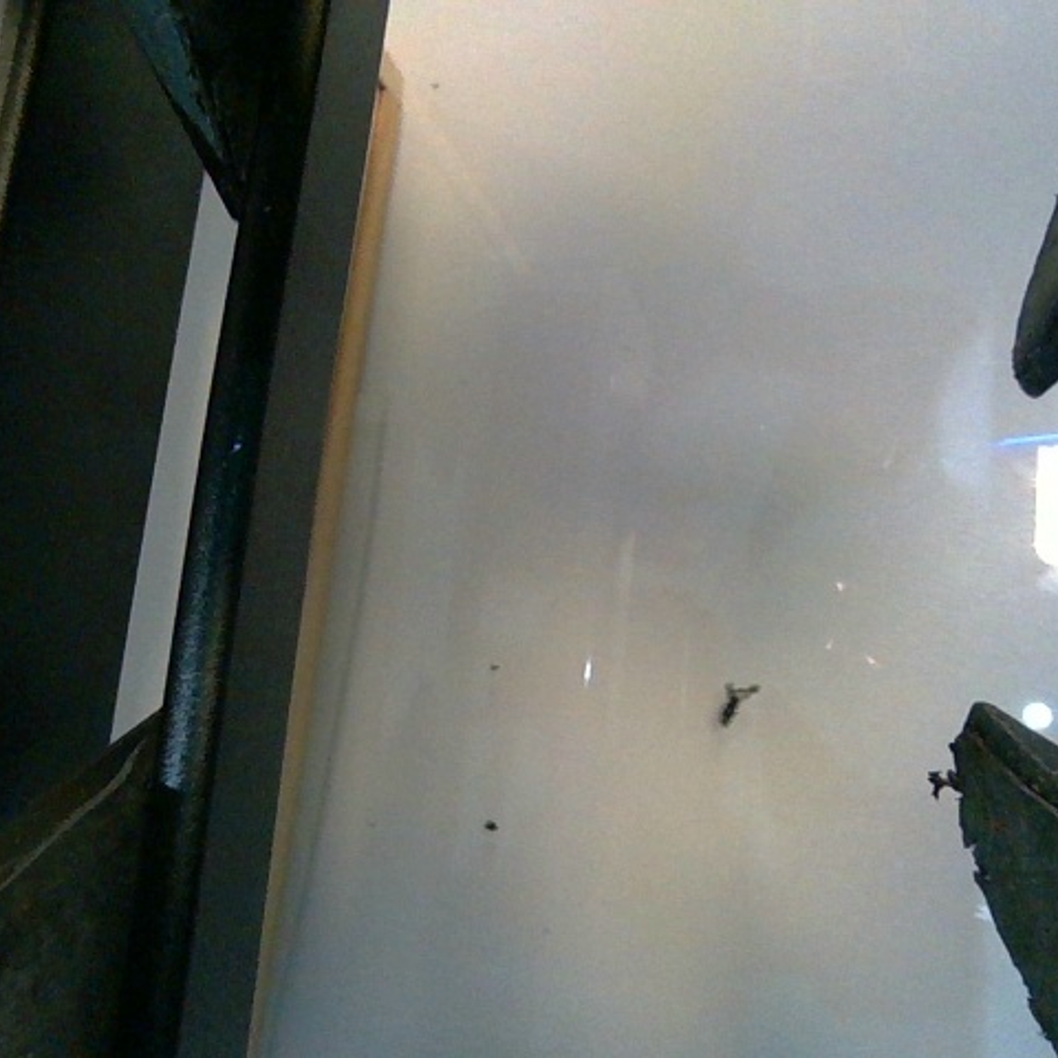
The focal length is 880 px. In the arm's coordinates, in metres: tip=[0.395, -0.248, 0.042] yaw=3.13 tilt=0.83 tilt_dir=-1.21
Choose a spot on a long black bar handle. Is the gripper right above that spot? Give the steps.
Long black bar handle: at (245, 441)
Going straight down, the gripper lands at: (726, 746)
Offset right in the image: about -0.024 m
Offset up in the image: about 0.026 m
Image right, in the arm's axes = (cos(yaw), sin(yaw)) = (cos(3.13), sin(3.13)) = (-1.000, 0.012)
Image up, in the arm's axes = (-sin(yaw), cos(yaw)) = (-0.012, -1.000)
Move = offset right * image right + offset up * image up = -0.024 * (-1.000, 0.012) + 0.026 * (-0.012, -1.000) = (0.024, -0.026) m
Target = tip + move = (0.395, -0.248) + (0.024, -0.026) = (0.419, -0.274) m
Length of the move = sqrt(0.024^2 + (-0.026)^2) = 0.035 m
Lined up (within 0.02 m)? 0.035 >= 0.02, so no
